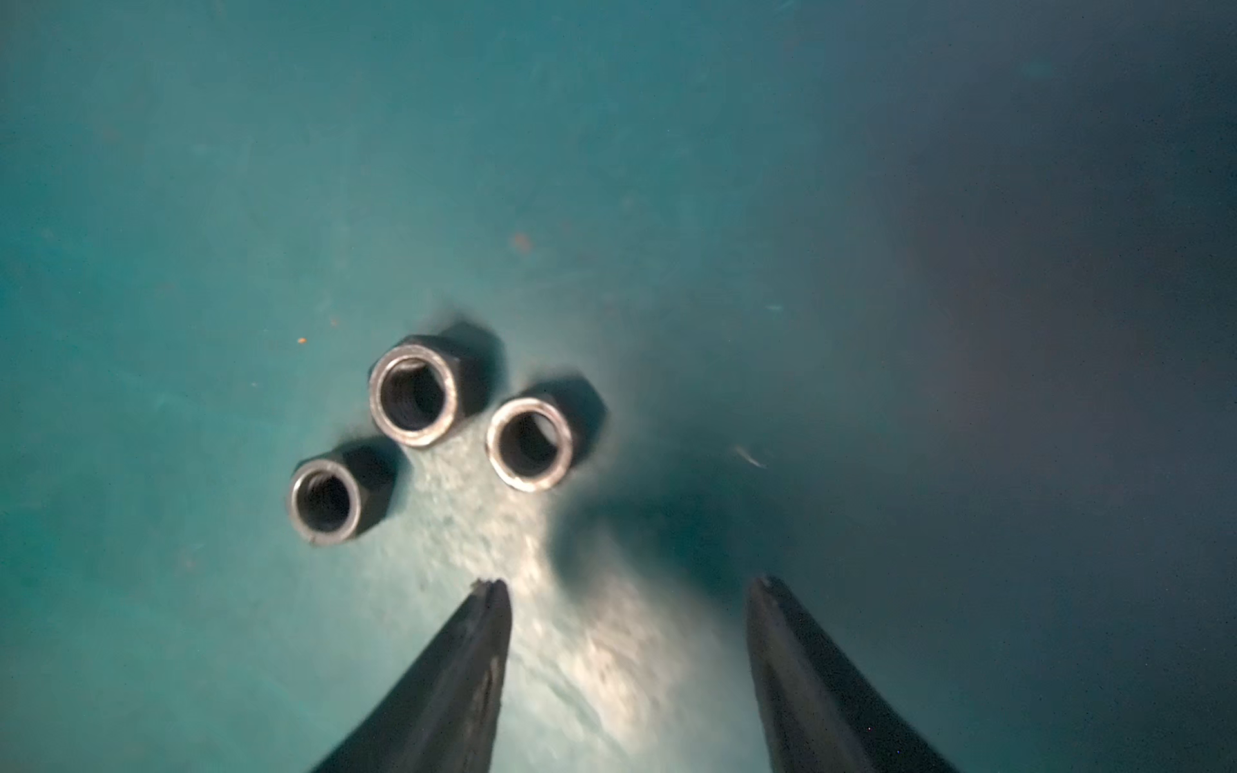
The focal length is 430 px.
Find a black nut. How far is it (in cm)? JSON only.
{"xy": [341, 484], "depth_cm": 11.4}
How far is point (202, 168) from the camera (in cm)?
12.0
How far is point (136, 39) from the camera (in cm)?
12.1
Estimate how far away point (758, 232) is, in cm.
10.5
